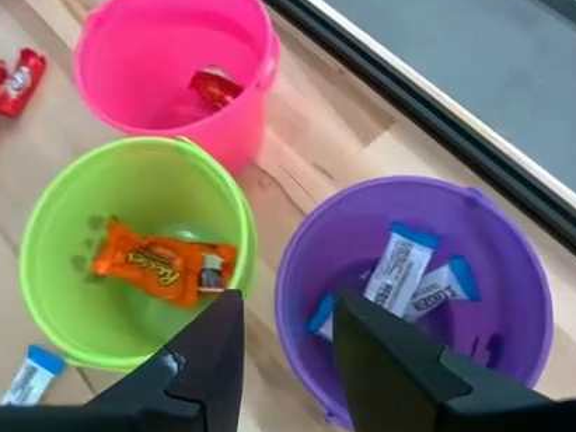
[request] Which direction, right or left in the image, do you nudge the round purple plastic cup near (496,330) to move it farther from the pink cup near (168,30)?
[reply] right
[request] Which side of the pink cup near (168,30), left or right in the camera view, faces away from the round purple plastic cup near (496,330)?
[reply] left
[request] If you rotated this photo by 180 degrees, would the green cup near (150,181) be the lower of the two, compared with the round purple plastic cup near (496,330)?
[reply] yes
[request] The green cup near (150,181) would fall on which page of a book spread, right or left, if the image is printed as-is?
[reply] left
